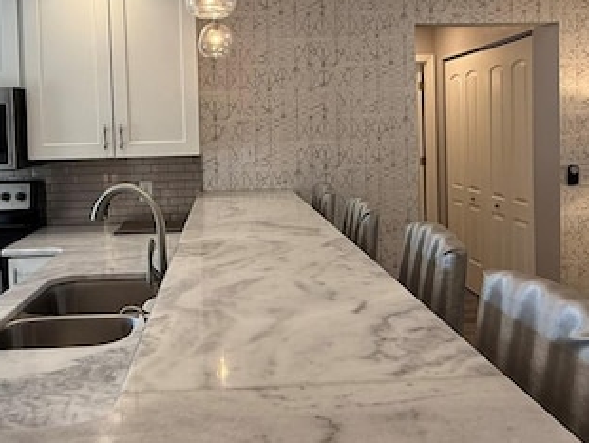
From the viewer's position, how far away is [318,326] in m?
1.03

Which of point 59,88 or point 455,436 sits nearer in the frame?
point 455,436

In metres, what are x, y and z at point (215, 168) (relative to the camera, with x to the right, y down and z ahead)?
(-0.46, -0.31, 3.37)

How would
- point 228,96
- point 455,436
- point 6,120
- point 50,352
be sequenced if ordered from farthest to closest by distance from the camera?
1. point 228,96
2. point 6,120
3. point 50,352
4. point 455,436

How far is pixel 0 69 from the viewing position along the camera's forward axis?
289cm

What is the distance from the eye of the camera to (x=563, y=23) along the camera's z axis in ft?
11.3

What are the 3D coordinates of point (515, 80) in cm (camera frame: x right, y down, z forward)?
(140, -91, 383)

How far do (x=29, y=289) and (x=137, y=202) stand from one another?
1.66 meters

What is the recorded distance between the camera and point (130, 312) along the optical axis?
66.7 inches

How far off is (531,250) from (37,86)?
3002 mm

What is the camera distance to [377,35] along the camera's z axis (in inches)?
133

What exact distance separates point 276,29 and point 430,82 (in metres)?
2.24

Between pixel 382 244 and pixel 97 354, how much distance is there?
249 cm

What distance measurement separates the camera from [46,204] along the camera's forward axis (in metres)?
3.29

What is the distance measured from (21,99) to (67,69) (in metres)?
0.28

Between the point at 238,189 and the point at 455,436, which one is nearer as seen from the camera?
the point at 455,436

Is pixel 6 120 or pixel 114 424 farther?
pixel 6 120

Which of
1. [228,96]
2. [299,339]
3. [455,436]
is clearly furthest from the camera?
[228,96]

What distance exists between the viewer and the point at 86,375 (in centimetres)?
116

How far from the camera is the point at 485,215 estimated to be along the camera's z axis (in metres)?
4.39

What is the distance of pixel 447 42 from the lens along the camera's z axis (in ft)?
15.9

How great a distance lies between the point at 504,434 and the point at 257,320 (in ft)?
1.60

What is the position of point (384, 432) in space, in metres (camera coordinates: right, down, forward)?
(0.09, 0.22, 0.67)
